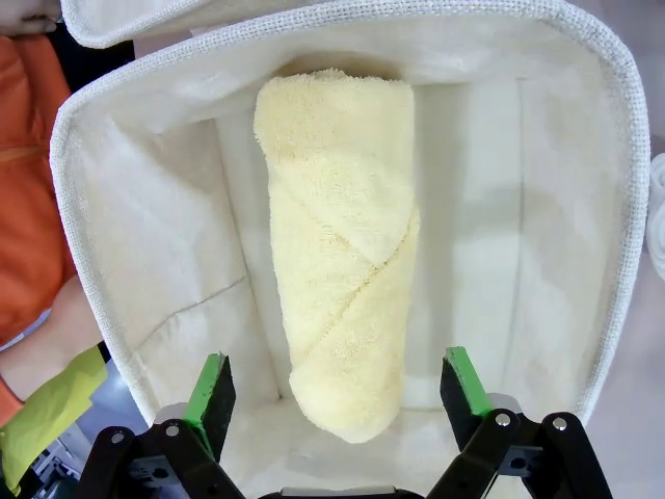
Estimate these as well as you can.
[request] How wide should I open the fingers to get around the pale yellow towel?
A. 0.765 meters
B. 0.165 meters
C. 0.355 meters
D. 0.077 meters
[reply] D
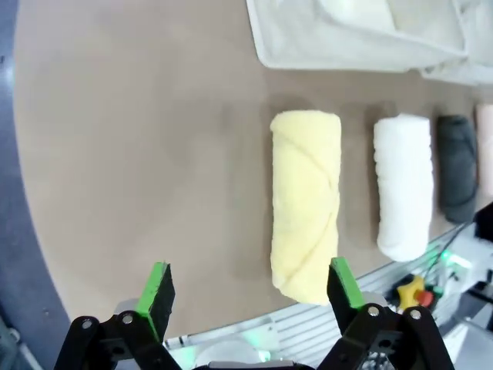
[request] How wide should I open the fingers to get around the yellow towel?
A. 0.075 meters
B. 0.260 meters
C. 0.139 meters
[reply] A
